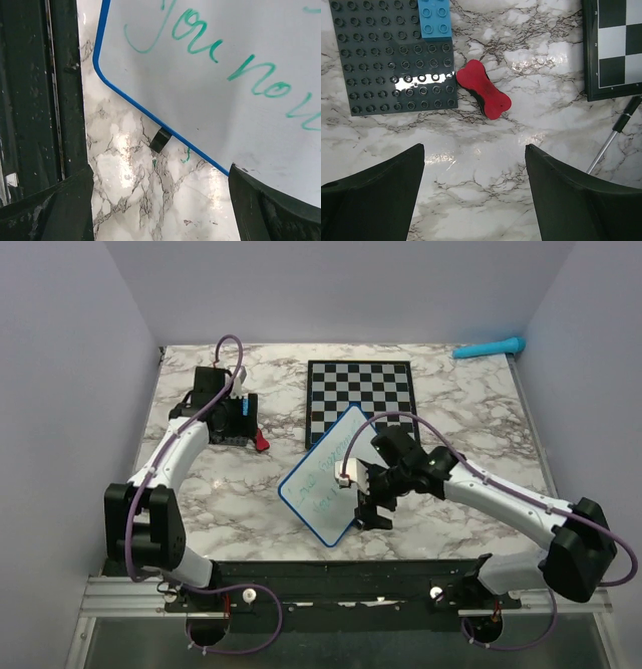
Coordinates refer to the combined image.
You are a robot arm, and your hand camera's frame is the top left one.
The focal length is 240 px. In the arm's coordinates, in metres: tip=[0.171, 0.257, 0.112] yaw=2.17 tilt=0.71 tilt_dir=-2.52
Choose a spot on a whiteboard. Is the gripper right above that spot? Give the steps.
Whiteboard: pixel (246, 64)
Spot straight below the gripper: (166, 146)
Gap right in the picture ~ 0.054 m
Gap up in the picture ~ 0.067 m
Picture right, in the arm's axes = (cos(yaw), sin(yaw)) = (cos(2.17), sin(2.17)) = (-0.564, 0.826)
Picture up, in the arm's axes = (-sin(yaw), cos(yaw)) = (-0.826, -0.564)
Move = gap right * picture right + gap up * picture up = 0.054 * (-0.564, 0.826) + 0.067 * (-0.826, -0.564) = (-0.086, 0.007) m
New position = tip + move = (0.171, 0.257) + (-0.086, 0.007) = (0.085, 0.264) m
Length of the move = sqrt((-0.086)**2 + 0.007**2) = 0.086 m
Lined up (within 0.02 m)? 0.086 >= 0.02, so no
